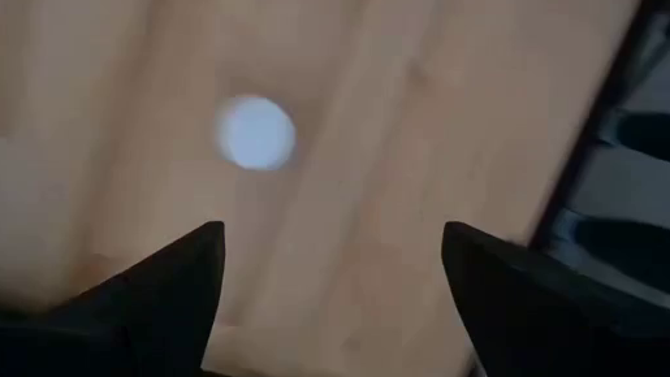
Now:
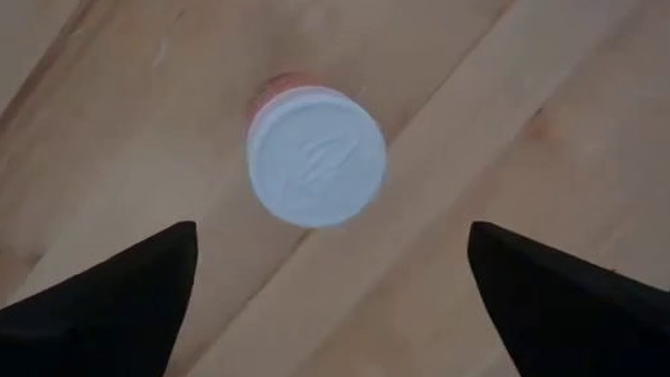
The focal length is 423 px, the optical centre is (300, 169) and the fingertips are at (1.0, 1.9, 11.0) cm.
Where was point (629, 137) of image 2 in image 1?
[484, 62]
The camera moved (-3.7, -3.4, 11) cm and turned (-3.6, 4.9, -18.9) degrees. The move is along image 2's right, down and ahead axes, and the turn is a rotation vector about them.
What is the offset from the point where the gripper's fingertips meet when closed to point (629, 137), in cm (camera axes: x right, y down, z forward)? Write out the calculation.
Match in image 1: (484, 62)
Lens distortion: small
Without the rotation = (484, 62) rotated by (3.6, -4.9, 18.9) degrees = (473, 97)
Disparity in x = 473 - 629 = -156 px
Pixels from centre = 473 - 300 = 173 px
Depth = (focal length × move right - pixels from centre × move ahead) / disparity = (423 × (-3.7) - 173 × 11) / (-156) = (-1565.1 - 1903) / (-156) = -3468.1 / (-156) = 22.2 cm
Right of the camera ≈ 17.5 cm
Down from the camera ≈ -1.7 cm
From the fingertips = (right, down, depth) - fingertips = (17.5, -1.7, 22.2) - (1.0, 1.9, 11.0) = (16.5, -3.6, 11.2) cm
Between the fingers? no
